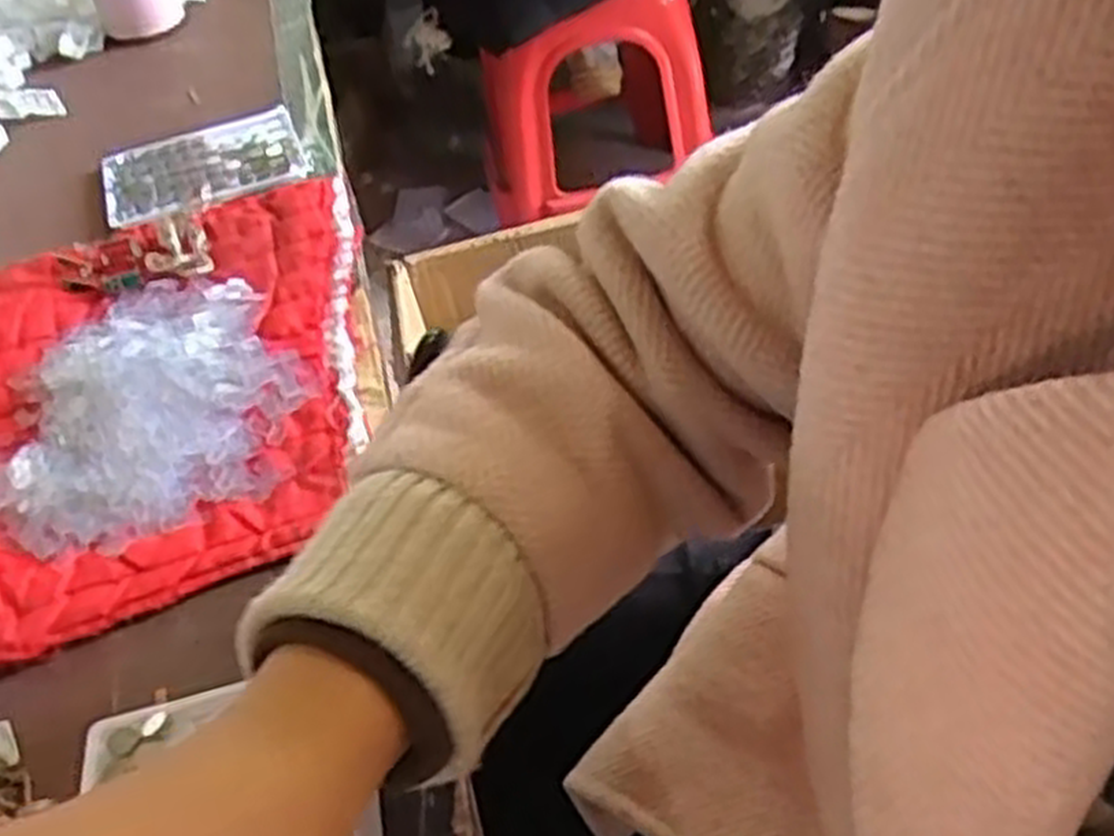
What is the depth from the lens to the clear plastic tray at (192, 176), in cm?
67.7
